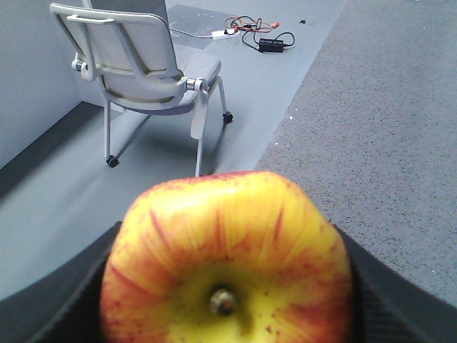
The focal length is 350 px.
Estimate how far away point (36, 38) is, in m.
1.850
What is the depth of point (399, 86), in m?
0.821
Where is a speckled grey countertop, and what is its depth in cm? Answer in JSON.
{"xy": [378, 108], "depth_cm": 76.8}
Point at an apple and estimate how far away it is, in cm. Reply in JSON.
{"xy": [228, 249], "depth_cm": 8.5}
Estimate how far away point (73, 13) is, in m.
1.137
